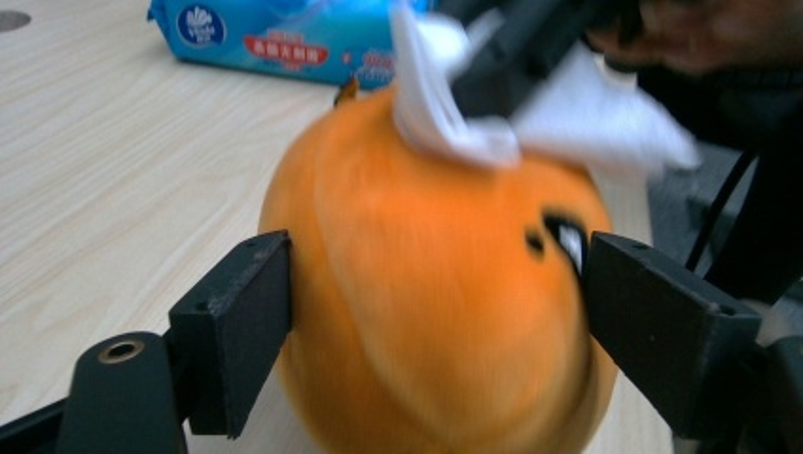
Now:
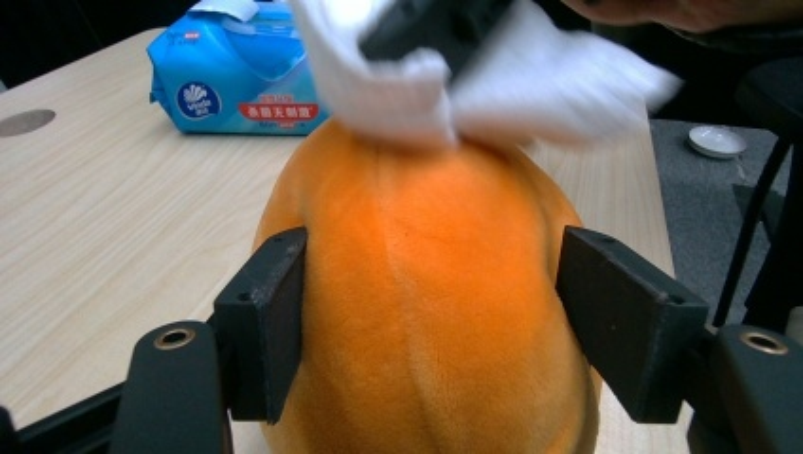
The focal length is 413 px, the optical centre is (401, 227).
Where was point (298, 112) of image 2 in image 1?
[306, 55]
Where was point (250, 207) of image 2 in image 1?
[251, 142]
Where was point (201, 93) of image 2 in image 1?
[206, 19]
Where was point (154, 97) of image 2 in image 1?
[152, 15]
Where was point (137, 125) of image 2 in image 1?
[128, 44]
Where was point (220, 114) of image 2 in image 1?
[223, 44]
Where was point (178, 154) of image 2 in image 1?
[173, 80]
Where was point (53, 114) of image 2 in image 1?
[28, 18]
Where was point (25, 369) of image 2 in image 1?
[9, 273]
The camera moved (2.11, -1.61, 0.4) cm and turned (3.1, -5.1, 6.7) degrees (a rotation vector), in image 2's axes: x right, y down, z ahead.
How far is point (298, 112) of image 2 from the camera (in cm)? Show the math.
Match in image 1: (306, 55)
Lens distortion: small
Without the rotation = (306, 55) rotated by (-3.1, 5.1, -6.7) degrees = (328, 93)
Shift in x = 328 - 298 = 30 px
Pixels from centre = 328 - 401 = -73 px
Depth = (focal length * move right - pixels from centre * move ahead) / shift = (413 * 2.11 - (-73) * 0.4) / 30 = (871.43 - (-29.2)) / 30 = 900.63 / 30 = 30.0 cm
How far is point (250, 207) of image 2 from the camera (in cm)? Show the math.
Match in image 1: (251, 142)
Lens distortion: small
Without the rotation = (251, 142) rotated by (-3.1, 5.1, -6.7) degrees = (285, 182)
Shift in x = 285 - 250 = 35 px
Pixels from centre = 285 - 401 = -116 px
Depth = (focal length * move right - pixels from centre * move ahead) / shift = (413 * 2.11 - (-116) * 0.4) / 35 = (871.43 - (-46.4)) / 35 = 917.83 / 35 = 26.2 cm
